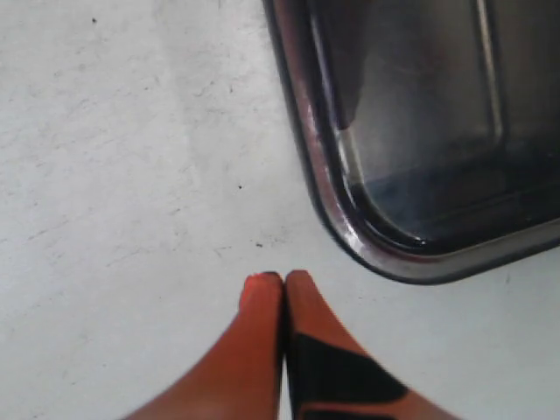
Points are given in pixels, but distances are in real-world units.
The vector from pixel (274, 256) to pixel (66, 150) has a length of 10.2 cm.
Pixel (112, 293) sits 19.0 cm from the camera.
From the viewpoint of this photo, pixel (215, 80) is 18.8 cm away.
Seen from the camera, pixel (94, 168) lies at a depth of 18.3 cm.
